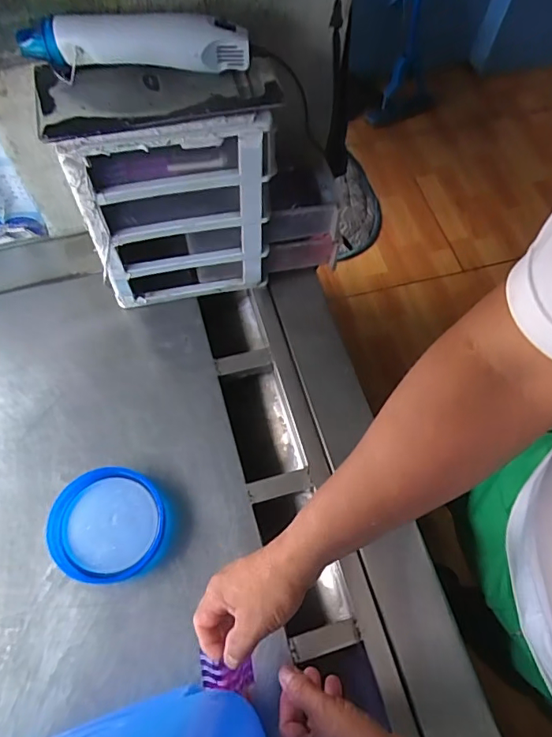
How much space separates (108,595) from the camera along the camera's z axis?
520mm

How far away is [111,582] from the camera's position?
0.51 m

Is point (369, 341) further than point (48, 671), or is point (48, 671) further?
point (369, 341)

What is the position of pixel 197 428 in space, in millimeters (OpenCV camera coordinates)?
(-98, 75, 607)

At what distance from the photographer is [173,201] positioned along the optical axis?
543 millimetres

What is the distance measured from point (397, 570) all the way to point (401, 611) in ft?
0.14

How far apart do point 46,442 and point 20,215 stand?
1.137 feet

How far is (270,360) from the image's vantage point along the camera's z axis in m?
0.65

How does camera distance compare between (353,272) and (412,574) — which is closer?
(412,574)

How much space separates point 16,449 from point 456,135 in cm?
153.1

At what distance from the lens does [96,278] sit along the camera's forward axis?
0.70 meters

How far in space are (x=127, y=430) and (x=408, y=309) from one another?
97.3 centimetres

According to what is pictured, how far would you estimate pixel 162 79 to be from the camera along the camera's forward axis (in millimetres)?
499

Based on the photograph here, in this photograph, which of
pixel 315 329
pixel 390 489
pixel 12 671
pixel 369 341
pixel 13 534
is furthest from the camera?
pixel 369 341

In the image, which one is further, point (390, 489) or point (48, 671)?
point (48, 671)

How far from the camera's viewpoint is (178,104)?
0.48 metres

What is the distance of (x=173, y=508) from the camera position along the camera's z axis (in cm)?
56.7

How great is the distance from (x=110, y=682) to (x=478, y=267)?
1.35m

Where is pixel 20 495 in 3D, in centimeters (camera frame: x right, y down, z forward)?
(-29.7, 14.8, 56.1)

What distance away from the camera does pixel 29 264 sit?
70.1 centimetres

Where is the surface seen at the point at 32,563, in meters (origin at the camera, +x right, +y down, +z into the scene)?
(-0.269, 0.216, 0.531)

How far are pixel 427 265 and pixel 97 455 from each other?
115.2cm

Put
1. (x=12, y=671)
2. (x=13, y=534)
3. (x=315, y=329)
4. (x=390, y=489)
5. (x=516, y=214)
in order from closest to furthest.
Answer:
(x=390, y=489) → (x=12, y=671) → (x=13, y=534) → (x=315, y=329) → (x=516, y=214)
